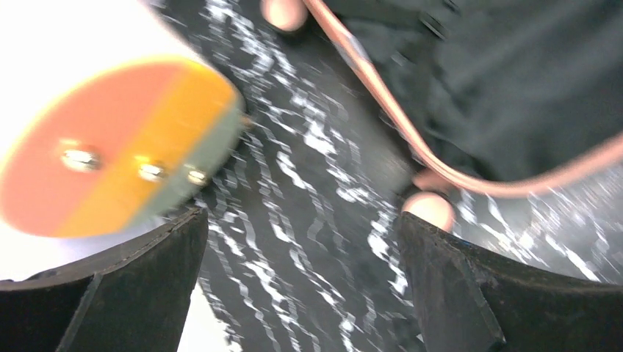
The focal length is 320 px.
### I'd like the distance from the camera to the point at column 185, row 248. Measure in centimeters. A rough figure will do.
12 cm

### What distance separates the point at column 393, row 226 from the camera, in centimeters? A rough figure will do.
38 cm

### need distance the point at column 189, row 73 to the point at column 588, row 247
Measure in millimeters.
425 mm

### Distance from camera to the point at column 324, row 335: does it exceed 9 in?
Yes

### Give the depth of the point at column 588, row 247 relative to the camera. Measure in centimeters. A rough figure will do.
32 cm

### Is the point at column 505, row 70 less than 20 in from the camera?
Yes

